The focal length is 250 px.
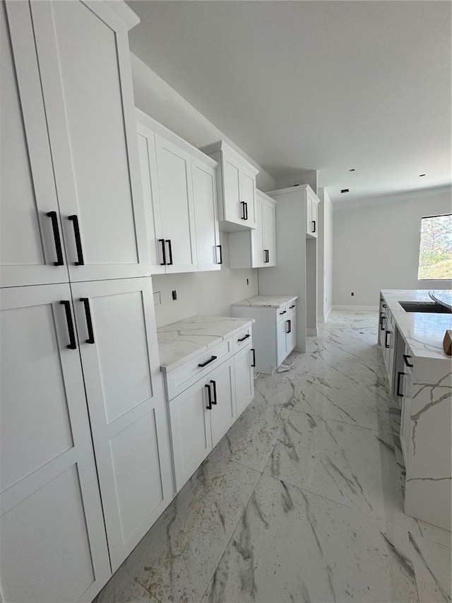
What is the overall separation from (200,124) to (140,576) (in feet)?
11.3

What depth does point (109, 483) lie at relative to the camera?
1066 millimetres

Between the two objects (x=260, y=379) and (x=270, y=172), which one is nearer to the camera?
(x=260, y=379)

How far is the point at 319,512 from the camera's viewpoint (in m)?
1.44

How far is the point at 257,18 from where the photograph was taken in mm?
1593

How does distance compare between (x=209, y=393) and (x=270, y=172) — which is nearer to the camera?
(x=209, y=393)

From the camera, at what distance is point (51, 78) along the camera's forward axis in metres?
0.84

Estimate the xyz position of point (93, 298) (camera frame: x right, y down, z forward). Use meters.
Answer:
(-0.53, -0.01, 0.99)

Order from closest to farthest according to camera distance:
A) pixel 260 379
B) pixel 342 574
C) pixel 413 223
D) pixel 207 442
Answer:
pixel 342 574
pixel 207 442
pixel 260 379
pixel 413 223

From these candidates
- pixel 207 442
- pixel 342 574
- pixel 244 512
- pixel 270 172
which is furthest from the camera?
pixel 270 172

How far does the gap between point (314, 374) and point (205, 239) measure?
2255 millimetres

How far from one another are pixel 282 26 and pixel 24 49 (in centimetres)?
172

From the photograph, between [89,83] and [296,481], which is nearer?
[89,83]

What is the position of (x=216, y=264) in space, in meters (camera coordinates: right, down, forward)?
(-0.09, -0.34, 2.24)

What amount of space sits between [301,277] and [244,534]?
311cm

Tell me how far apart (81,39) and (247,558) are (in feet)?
7.84

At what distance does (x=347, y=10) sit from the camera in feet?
5.18

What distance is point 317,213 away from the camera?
15.7ft

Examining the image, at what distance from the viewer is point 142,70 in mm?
1915

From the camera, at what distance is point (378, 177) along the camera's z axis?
4.93 m

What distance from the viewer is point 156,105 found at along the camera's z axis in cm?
206

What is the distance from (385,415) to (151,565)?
216 cm

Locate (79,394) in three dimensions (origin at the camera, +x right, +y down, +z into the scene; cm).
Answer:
(-56, 36, 94)
